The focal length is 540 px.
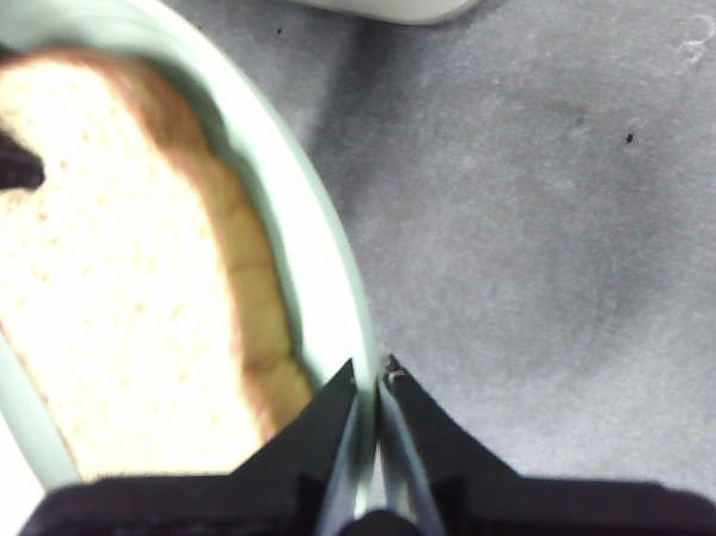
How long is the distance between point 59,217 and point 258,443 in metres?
0.091

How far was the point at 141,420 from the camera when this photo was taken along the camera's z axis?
0.170m

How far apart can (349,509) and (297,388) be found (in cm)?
5.4

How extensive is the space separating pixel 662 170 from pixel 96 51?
0.756 feet

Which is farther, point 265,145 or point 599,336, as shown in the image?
point 599,336

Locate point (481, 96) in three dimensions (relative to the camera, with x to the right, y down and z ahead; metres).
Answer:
(0.065, -0.091, 0.283)

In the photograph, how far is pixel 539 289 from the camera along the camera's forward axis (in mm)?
262

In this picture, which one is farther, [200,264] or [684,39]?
[684,39]

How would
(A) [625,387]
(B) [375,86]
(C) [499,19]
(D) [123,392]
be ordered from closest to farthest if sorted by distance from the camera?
(D) [123,392], (A) [625,387], (C) [499,19], (B) [375,86]

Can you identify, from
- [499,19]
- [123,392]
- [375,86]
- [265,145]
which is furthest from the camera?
[375,86]

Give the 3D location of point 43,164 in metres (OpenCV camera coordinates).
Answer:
(-0.093, -0.031, 0.163)

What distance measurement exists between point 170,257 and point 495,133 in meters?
0.190

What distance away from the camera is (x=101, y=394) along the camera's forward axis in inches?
7.00

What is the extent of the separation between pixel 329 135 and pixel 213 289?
195 mm

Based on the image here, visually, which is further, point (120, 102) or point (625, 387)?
point (625, 387)

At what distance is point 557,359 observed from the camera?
256 millimetres

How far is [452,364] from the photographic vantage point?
278 mm

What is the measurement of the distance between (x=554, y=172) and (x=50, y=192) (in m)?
0.214

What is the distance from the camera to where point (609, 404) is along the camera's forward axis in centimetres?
24.4

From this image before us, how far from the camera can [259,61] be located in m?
0.348

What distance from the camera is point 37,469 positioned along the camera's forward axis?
197 millimetres

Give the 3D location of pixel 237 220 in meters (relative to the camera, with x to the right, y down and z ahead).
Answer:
(-0.033, -0.013, 0.149)

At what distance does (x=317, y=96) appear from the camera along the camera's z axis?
327 mm
